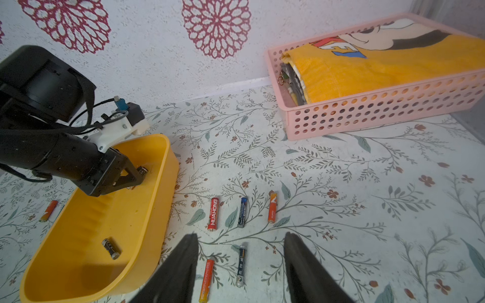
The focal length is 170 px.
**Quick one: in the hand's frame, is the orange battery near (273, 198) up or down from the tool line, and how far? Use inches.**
3.8 down

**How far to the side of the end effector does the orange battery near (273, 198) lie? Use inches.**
2.0 right

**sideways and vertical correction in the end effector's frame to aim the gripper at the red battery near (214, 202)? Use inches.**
1.7 left, 4.4 down

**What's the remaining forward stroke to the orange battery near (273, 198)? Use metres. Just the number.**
0.143

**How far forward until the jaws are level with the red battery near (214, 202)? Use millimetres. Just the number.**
150

